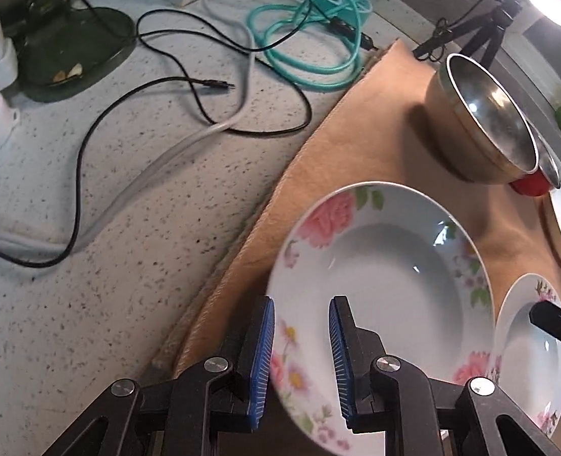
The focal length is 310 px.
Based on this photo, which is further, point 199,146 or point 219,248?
point 199,146

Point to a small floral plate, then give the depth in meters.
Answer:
(384,279), 0.205 meters

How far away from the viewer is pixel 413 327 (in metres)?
0.201

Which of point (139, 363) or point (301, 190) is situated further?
point (301, 190)

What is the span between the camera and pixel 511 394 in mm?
208

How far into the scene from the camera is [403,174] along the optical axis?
0.250 m

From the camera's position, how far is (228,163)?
237mm

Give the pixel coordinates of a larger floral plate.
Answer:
[535,344]

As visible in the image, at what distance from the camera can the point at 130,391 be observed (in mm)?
66

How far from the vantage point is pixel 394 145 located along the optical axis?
0.848 ft

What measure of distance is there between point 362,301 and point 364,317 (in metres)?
0.011

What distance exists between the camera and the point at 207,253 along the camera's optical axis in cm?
20.8

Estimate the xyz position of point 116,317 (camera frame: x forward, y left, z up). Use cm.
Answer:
(17.3, 10.6, -5.7)

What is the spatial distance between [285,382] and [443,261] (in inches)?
5.77

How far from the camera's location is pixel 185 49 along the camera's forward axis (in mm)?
265

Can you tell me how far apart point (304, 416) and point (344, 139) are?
20.0 centimetres

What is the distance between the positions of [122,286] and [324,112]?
23.7 centimetres

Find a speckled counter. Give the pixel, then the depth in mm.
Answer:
[38, 194], 179 mm

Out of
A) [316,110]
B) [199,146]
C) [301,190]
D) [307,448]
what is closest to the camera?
[307,448]

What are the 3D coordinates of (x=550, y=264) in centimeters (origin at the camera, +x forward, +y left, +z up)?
(30.0, -36.2, -5.2)
